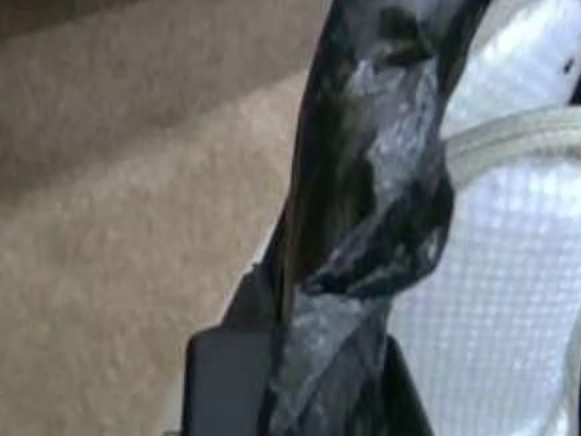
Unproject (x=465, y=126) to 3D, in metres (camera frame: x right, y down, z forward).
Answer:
(0.041, -0.016, 0.163)

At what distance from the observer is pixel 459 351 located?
0.554 feet

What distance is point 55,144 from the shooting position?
0.576 metres

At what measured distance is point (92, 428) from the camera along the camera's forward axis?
471mm

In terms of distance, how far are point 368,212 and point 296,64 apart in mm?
700

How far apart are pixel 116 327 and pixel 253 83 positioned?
29.4 centimetres

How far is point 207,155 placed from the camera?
65.1 cm

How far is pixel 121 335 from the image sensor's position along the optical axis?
51.7cm

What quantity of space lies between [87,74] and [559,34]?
538mm

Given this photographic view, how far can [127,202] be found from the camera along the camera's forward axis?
1.910ft

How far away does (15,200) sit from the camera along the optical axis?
53.0cm

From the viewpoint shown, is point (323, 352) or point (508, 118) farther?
point (508, 118)

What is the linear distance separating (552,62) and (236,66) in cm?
58.5

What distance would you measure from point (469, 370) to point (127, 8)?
60.3 centimetres

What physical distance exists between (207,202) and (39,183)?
0.156m

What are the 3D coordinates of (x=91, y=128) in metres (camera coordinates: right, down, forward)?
(-0.187, -0.063, 0.602)

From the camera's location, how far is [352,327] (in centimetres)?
9.3

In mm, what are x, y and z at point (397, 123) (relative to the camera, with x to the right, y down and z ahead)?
(15, -10, 97)

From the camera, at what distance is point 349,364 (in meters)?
0.091
